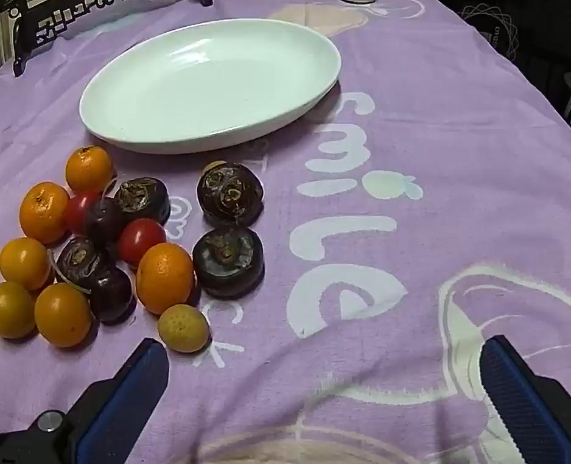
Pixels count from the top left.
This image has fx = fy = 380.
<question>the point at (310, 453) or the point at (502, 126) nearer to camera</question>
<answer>the point at (310, 453)</answer>
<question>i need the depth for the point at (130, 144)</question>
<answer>0.258 metres</answer>
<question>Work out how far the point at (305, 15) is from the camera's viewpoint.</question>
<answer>0.498 metres</answer>
